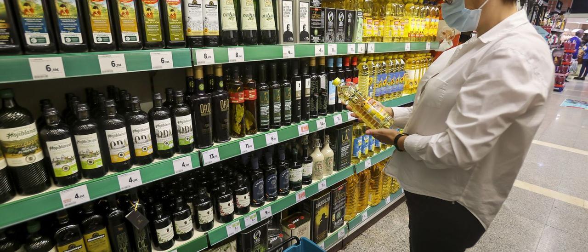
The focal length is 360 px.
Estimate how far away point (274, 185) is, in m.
1.588
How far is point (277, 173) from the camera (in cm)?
162.0
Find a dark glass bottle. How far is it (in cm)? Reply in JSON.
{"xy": [201, 111], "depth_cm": 125.3}
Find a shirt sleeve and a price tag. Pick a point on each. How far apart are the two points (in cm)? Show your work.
Shirt sleeve: pixel (481, 111), depth ≈ 94.6 cm
Price tag: pixel (46, 67), depth ≈ 90.6 cm
Gap in the image plane ≈ 112.2 cm
Depth gap = 94.6 − 90.6 = 4.0 cm
Straight-line distance = √(gap in the image plane² + depth gap²) = √(112.2² + 4.0²) = 112.3 cm
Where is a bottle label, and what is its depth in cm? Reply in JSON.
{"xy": [88, 151], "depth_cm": 104.6}
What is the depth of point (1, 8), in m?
0.860
